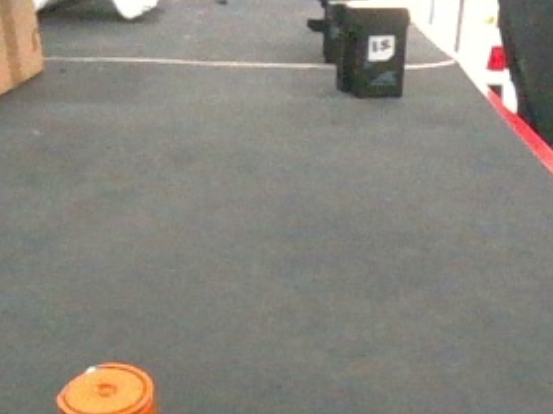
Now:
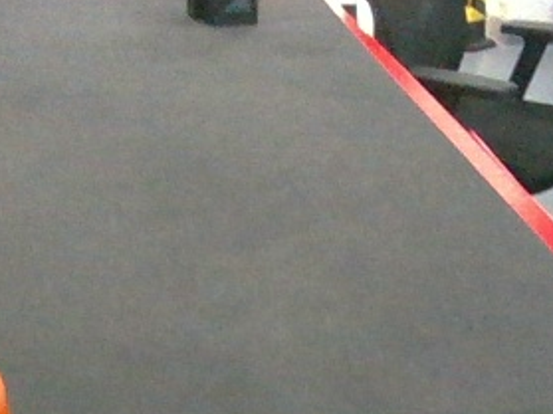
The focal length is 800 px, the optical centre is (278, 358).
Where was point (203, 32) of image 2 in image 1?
[349, 103]
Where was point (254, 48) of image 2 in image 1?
[397, 119]
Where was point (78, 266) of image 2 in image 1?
[220, 302]
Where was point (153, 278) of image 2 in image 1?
[287, 317]
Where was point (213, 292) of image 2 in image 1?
[341, 333]
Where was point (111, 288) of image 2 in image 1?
[249, 323]
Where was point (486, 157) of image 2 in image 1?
out of view
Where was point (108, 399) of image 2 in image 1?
out of view
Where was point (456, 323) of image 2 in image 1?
out of view
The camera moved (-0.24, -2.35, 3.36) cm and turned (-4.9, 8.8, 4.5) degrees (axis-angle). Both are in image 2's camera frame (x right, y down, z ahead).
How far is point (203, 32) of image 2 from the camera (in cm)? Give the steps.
In image 1: (349, 103)
Lens distortion: small
Without the rotation = (349, 103) rotated by (4.9, -8.8, -4.5) degrees = (203, 25)
Shift in y = 25 - 32 = -7 px, too small to triangulate
Depth by eye: about 114.5 cm
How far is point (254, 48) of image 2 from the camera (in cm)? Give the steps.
In image 1: (397, 119)
Lens distortion: small
Without the rotation = (397, 119) rotated by (4.9, -8.8, -4.5) degrees = (253, 41)
Shift in y = 41 - 48 = -7 px, too small to triangulate
Depth by eye: about 108.6 cm
